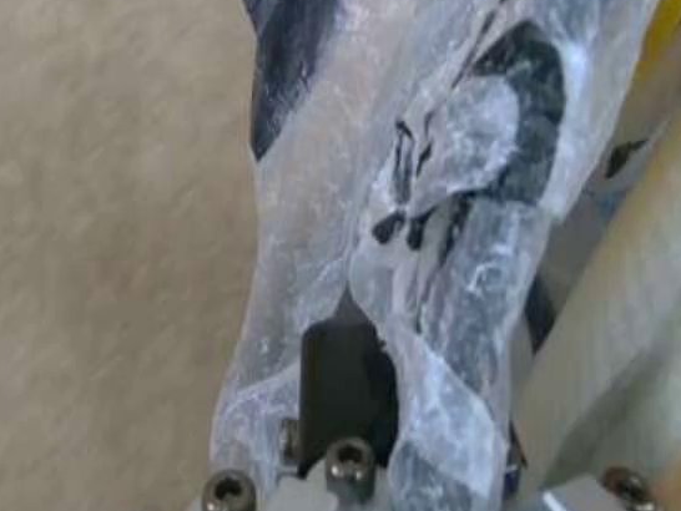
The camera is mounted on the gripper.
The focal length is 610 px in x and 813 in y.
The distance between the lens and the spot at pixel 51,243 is 50 cm.
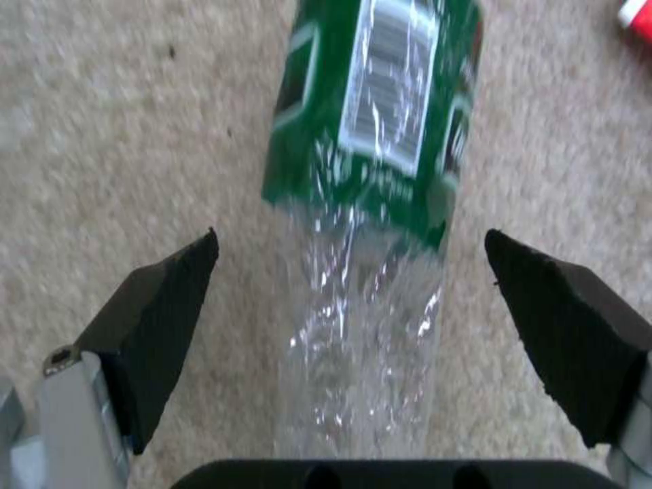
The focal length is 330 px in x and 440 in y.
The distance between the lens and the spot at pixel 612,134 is 16 cm.
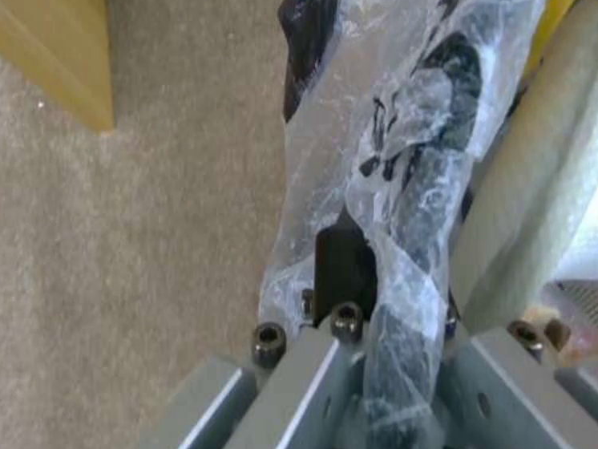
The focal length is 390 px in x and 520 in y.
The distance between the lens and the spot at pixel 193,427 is 8 cm.
